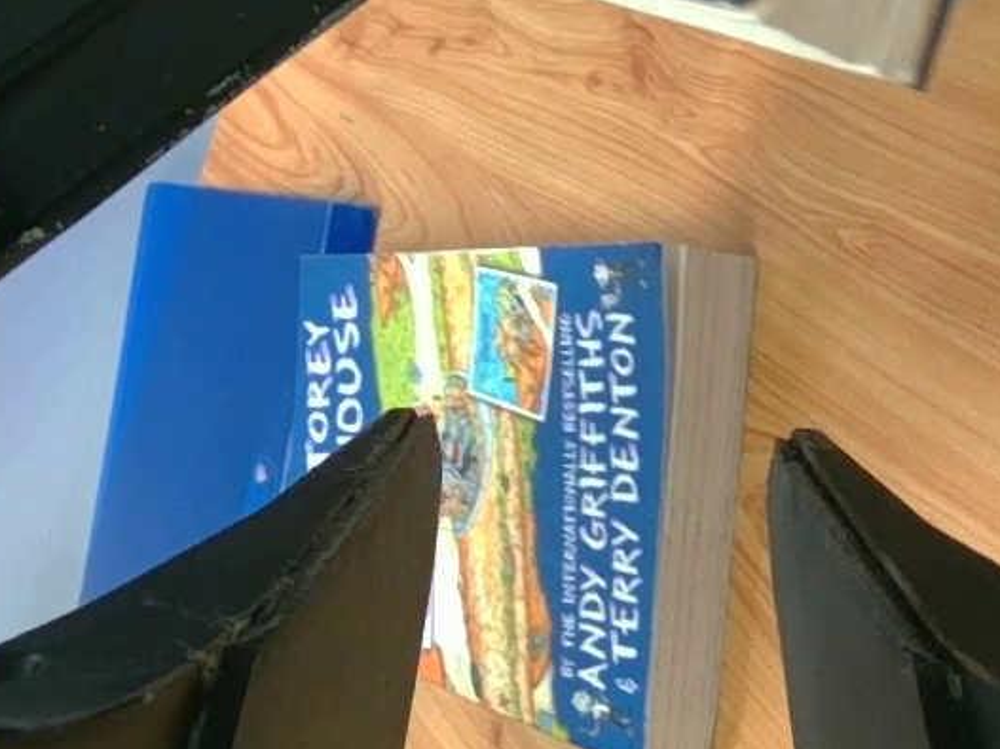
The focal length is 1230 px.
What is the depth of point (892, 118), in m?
0.291
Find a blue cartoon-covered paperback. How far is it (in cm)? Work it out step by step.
Location: (507, 338)
Opposite edges: (463, 695), (487, 252)
Apparent size = sqrt((487 - 463)^2 + (695 - 252)^2) = 444 px
Real size: about 12.8 cm
Distance = focal length * real size / apparent size = 1230 * 12.8 / 444 = 35.5 cm
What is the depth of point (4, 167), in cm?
19.3
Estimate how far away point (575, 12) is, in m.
0.389
